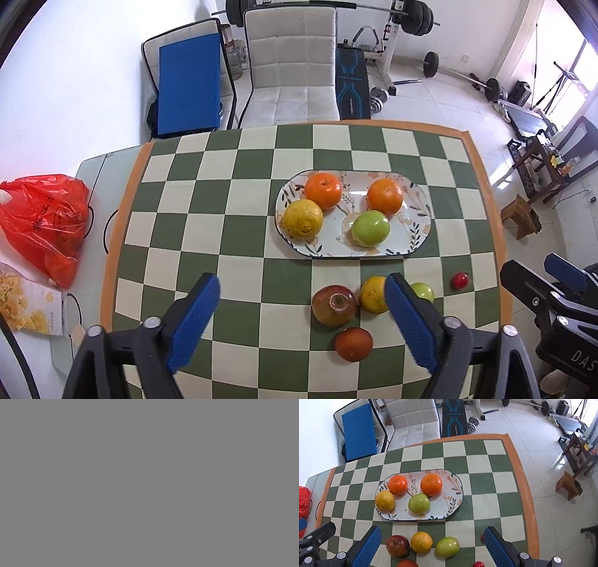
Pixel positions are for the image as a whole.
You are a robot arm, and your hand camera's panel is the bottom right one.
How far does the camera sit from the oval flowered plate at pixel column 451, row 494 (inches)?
15.2 inches

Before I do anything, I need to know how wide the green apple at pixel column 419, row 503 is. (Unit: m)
0.060 metres

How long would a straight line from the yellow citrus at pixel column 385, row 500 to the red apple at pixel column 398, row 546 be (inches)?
5.1 inches

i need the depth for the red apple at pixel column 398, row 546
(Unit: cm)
30.7 centimetres

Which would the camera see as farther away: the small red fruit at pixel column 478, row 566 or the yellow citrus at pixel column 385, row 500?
the yellow citrus

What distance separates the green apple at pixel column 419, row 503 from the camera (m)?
0.341 metres

